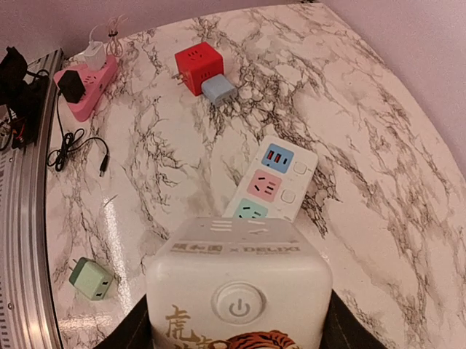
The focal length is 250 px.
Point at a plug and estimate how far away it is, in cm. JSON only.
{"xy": [89, 278], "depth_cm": 25.7}
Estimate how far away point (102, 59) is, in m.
0.405
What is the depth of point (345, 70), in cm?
42.8
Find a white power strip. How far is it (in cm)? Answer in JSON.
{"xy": [271, 192], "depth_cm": 29.5}
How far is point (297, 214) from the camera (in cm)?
28.6
